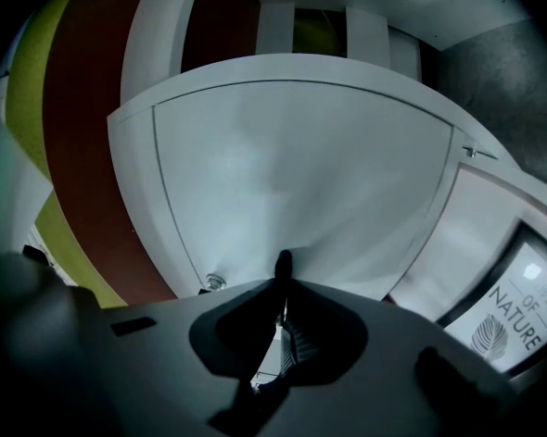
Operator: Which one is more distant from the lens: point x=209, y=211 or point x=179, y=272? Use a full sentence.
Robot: Given point x=209, y=211 and point x=179, y=272, the farther one from the lens is point x=179, y=272.
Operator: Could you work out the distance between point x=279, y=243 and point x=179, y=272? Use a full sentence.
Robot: The straight-line distance between point x=279, y=243 and point x=179, y=272 is 13.3 centimetres.
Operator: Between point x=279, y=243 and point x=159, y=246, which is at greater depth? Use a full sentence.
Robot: Comparing point x=159, y=246 and point x=279, y=243, the more distant object is point x=159, y=246.
